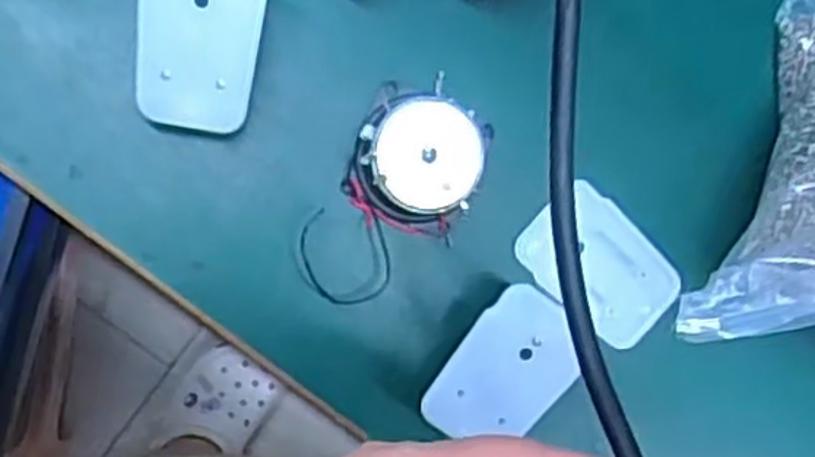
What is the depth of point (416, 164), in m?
0.373
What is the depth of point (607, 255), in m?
0.418
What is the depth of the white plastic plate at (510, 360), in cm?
39.2
